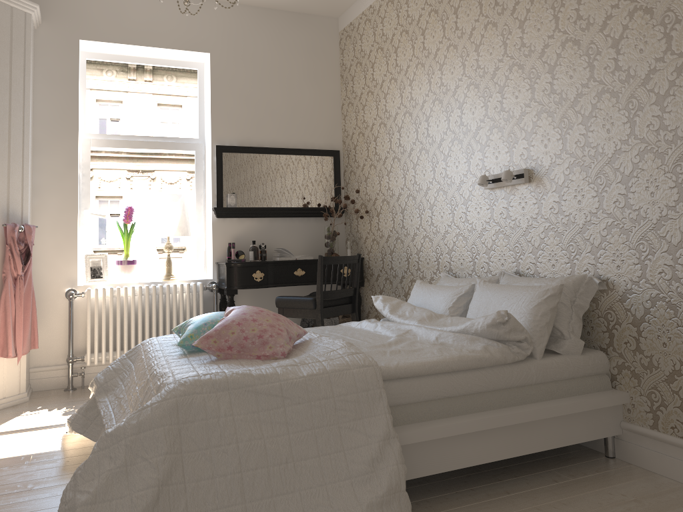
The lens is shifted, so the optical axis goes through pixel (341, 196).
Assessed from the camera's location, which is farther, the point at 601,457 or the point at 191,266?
the point at 191,266

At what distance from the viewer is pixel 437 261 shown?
369cm

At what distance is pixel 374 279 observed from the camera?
4.49m

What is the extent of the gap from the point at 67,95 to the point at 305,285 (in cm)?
230

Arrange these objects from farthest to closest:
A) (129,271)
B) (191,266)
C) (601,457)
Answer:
(191,266)
(129,271)
(601,457)

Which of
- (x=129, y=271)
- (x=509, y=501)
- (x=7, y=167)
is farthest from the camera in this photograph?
(x=129, y=271)

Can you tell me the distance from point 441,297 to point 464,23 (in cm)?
160

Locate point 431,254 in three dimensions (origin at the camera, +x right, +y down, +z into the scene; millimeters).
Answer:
(573, 368, 3761)

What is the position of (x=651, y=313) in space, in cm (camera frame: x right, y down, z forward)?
(121, 46, 230)

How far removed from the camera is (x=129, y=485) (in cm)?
158

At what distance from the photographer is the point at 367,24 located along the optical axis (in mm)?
4629

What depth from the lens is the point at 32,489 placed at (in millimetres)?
2293

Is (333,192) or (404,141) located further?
(333,192)

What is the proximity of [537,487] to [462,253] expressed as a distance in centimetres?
148

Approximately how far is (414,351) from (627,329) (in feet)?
2.91

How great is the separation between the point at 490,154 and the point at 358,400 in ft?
5.76

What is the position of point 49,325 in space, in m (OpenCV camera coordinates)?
(-2.01, 0.89, 4.05)

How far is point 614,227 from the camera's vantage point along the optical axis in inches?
96.9

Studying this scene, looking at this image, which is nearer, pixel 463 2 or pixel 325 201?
pixel 463 2

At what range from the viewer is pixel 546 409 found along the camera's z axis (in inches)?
87.2

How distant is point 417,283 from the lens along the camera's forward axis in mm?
3421

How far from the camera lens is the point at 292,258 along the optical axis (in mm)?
4507

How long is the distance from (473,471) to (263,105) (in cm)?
330
